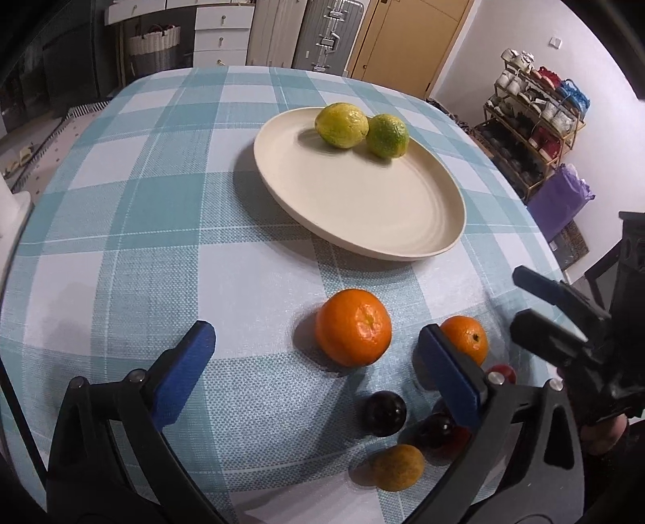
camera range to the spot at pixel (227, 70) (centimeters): 37.3
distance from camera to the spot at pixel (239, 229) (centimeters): 17.8
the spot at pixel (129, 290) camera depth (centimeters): 13.0
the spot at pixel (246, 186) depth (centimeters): 20.4
